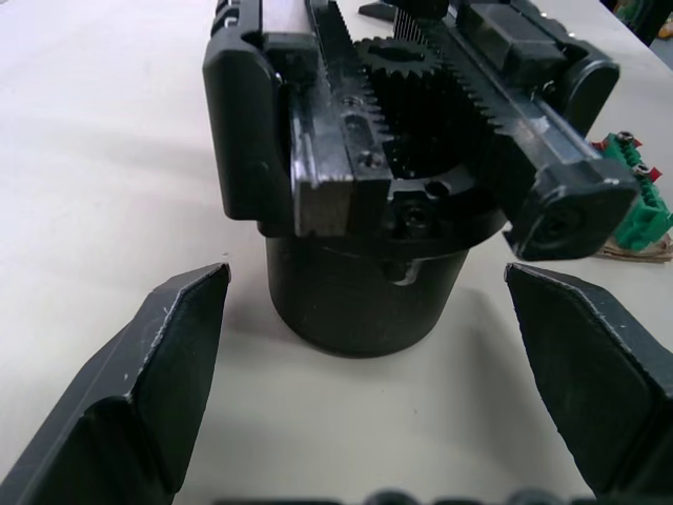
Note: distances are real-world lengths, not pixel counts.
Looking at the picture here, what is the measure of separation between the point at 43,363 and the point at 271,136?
76 millimetres

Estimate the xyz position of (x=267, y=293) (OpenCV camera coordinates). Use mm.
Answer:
(-18, 12, 110)

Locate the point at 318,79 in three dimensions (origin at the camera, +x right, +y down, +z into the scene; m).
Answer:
(-0.003, -0.025, 0.062)

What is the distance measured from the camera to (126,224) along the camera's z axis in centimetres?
12.4

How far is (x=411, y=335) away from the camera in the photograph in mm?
98

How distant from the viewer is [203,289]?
0.263 feet

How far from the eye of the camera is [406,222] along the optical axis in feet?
0.208

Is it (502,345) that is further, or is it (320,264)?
(502,345)

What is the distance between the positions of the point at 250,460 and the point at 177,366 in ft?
0.089

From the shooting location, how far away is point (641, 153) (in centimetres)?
17.5

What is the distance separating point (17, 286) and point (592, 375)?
0.130 m

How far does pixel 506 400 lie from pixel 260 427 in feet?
0.179

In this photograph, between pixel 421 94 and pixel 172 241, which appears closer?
pixel 421 94

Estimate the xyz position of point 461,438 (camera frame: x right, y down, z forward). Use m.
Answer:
(0.026, 0.040, 0.086)

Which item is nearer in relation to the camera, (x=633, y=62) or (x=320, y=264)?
(x=320, y=264)

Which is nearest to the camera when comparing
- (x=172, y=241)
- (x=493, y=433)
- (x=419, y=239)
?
(x=419, y=239)

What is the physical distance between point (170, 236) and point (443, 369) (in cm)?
8.3

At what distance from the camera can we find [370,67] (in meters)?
0.071

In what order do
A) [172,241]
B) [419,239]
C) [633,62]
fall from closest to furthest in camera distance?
1. [419,239]
2. [172,241]
3. [633,62]

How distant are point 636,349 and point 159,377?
7.1cm

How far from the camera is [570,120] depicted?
2.61 inches

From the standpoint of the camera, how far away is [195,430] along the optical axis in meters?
0.077

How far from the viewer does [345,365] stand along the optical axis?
3.83 inches
